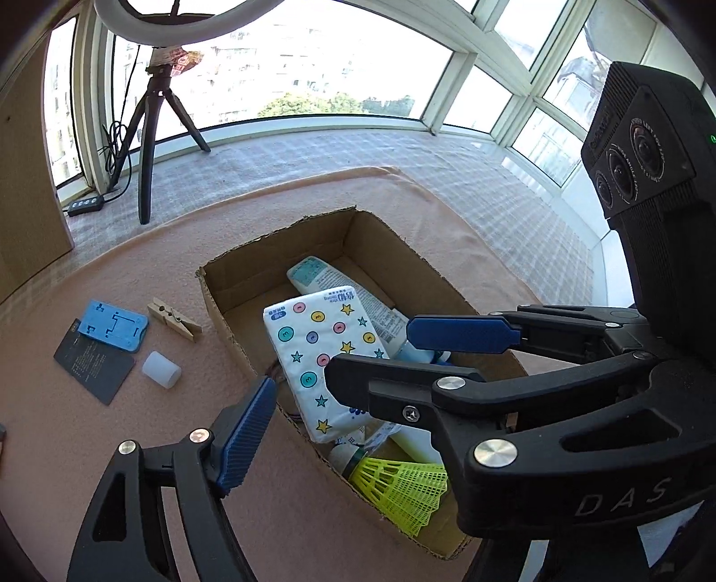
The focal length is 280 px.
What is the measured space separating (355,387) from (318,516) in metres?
0.143

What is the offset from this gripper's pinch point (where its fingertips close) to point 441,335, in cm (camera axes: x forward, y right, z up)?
(0.1, 4.0, 2.0)

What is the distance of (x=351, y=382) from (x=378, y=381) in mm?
13

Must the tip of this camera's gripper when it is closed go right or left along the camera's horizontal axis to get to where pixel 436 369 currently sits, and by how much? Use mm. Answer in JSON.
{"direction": "right", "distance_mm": 22}

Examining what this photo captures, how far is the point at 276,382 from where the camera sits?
20.0cm

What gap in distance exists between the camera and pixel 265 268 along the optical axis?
22.5 cm

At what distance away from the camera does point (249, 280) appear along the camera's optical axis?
8.60 inches

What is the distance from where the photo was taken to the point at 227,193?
312mm

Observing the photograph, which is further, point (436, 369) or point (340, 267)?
point (340, 267)

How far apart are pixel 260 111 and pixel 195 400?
1.694 ft

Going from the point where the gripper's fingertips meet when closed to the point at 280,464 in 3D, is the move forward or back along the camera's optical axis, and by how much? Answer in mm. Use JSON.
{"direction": "forward", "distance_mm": 40}

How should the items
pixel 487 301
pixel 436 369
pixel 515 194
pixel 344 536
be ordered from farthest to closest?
pixel 515 194
pixel 487 301
pixel 344 536
pixel 436 369

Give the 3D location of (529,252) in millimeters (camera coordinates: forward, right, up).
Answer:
(486, 351, 110)

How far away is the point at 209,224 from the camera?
0.892 ft

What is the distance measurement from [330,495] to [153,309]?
20.9 centimetres

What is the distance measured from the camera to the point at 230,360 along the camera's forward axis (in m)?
0.202

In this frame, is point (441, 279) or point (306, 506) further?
point (441, 279)

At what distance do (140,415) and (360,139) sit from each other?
62.0cm

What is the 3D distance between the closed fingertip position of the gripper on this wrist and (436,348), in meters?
0.041

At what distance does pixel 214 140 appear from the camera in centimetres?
36.3

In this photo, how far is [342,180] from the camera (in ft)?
1.304

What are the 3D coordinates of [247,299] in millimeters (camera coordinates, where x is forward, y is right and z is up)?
(228, -99, 5)

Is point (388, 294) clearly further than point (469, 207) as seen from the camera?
No

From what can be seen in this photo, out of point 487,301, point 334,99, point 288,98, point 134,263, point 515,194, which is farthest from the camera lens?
point 515,194

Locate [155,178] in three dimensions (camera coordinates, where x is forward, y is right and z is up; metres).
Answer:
(0.294, -0.305, 0.190)

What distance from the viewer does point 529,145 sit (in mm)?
1134

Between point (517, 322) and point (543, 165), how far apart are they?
1.626m
